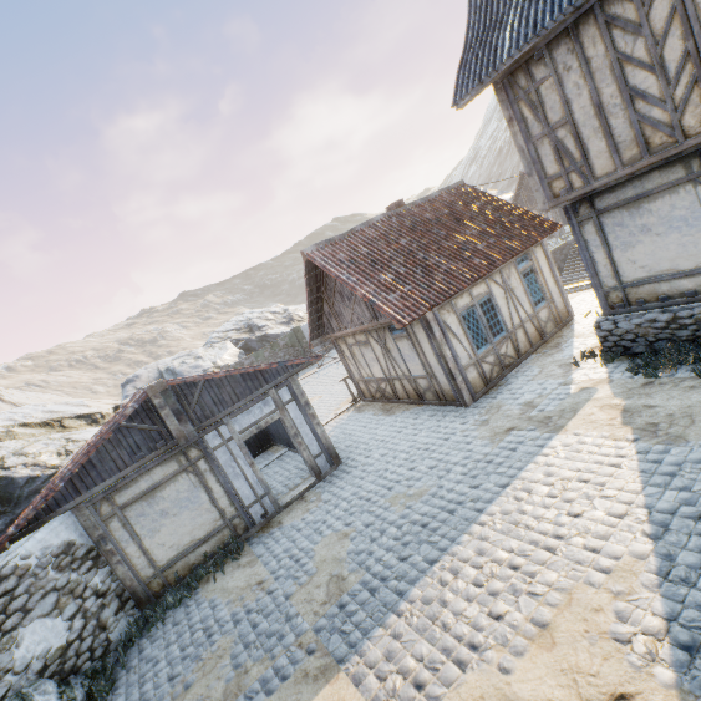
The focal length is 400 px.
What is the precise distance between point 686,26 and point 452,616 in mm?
9408

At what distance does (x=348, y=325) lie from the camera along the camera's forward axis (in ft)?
45.0

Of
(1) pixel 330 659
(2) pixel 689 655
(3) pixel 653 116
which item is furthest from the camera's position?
(3) pixel 653 116

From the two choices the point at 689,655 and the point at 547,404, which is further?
the point at 547,404

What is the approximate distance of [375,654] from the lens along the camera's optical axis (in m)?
5.35

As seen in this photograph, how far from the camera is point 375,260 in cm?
1207

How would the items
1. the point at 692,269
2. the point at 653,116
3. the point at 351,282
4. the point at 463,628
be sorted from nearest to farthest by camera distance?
the point at 463,628 → the point at 653,116 → the point at 692,269 → the point at 351,282

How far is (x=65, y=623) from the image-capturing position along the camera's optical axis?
748 cm

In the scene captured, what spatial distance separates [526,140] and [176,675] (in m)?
12.4

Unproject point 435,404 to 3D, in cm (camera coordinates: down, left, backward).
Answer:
(167, -260, -1230)

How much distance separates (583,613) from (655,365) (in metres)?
5.81

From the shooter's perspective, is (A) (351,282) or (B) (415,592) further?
(A) (351,282)

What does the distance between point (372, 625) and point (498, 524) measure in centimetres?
253

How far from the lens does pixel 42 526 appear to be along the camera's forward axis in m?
8.06

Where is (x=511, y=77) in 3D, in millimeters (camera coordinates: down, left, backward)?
(-5675, -3344, -8488)

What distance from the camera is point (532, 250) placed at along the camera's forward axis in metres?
13.0

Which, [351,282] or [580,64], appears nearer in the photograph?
[580,64]

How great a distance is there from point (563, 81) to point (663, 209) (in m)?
3.19

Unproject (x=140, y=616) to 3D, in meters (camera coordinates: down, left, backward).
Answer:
(5.90, 4.66, -8.62)

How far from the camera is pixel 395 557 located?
6.93 meters

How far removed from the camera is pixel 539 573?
17.6 feet

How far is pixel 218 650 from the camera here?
678cm

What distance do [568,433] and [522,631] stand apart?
168 inches
